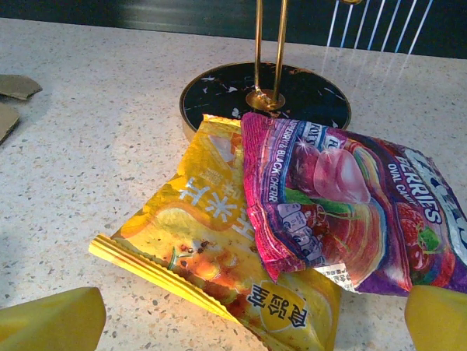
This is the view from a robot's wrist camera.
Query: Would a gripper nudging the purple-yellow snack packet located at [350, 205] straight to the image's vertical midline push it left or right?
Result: Left.
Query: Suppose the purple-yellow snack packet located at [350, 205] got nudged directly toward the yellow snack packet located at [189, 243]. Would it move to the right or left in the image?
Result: Left.
